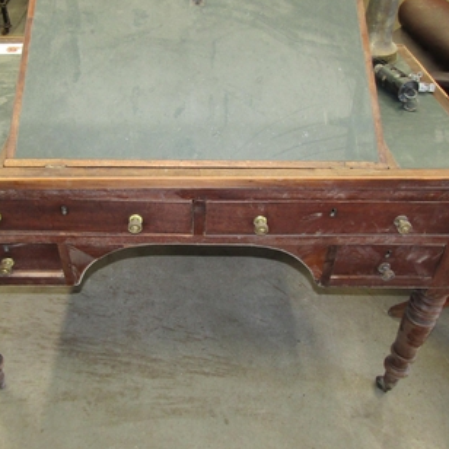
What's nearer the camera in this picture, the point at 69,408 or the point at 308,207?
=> The point at 308,207
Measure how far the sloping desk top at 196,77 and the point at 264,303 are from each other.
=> 83 cm
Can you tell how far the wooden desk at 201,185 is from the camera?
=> 118 cm
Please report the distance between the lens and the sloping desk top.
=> 125 cm
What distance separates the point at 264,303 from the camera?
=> 183 cm
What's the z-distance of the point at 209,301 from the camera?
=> 183 cm
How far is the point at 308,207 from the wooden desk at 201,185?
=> 22 cm
